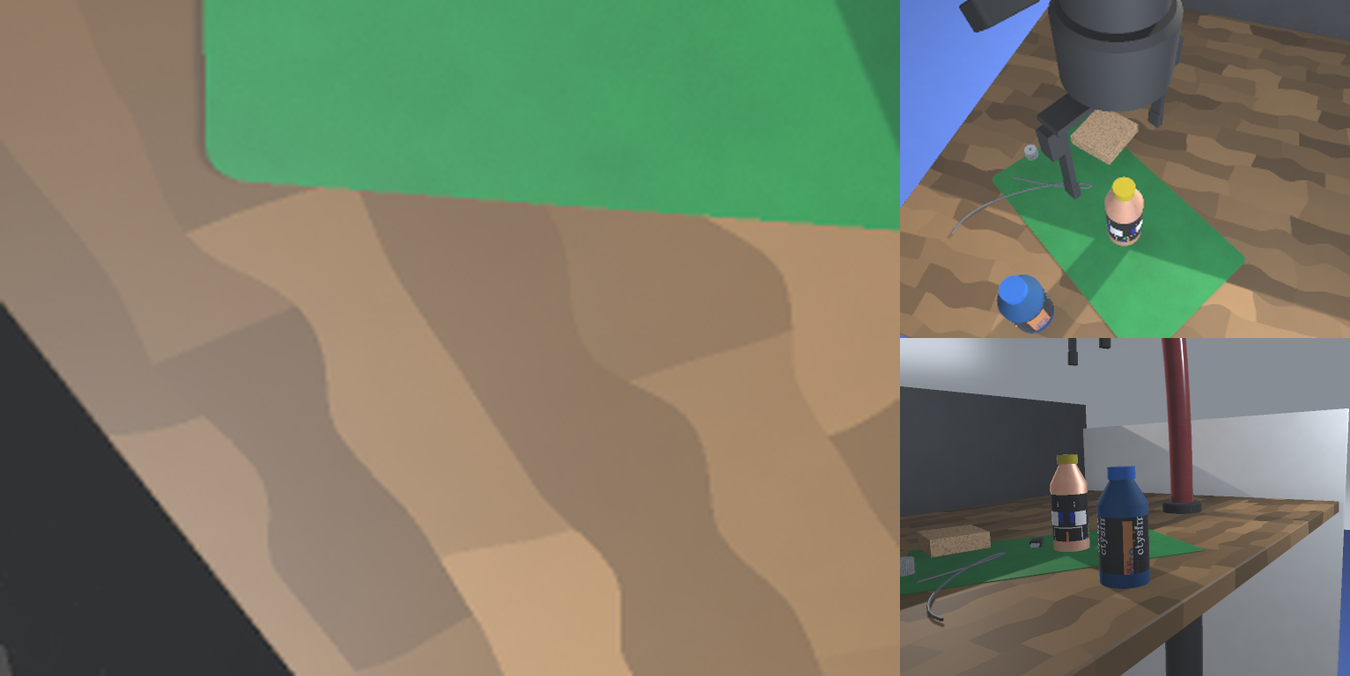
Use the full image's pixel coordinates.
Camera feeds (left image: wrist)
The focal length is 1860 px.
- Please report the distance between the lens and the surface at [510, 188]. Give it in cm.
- I'd say 43.5 cm.
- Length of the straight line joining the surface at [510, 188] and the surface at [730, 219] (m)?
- That's roughly 0.053 m.
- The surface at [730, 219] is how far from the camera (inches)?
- The camera is 17.3 in from the surface at [730, 219].
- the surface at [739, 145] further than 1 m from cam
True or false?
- false
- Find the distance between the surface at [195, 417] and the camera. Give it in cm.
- I'd say 48.4 cm.
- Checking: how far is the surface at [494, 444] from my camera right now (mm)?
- Roughly 485 mm.
